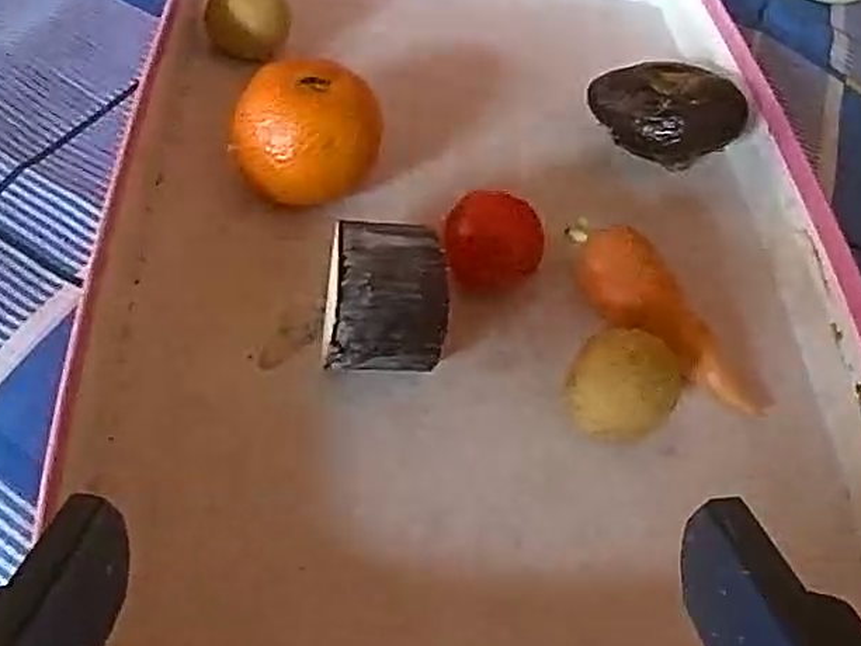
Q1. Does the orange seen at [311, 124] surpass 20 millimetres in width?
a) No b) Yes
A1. b

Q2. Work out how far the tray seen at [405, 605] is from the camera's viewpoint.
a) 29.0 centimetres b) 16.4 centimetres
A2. b

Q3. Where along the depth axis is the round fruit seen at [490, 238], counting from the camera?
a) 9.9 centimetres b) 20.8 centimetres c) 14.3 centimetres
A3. b

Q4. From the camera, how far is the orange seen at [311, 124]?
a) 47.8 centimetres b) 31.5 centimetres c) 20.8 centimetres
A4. c

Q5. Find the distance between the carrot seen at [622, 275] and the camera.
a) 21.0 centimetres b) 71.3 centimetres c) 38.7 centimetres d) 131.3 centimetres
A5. a

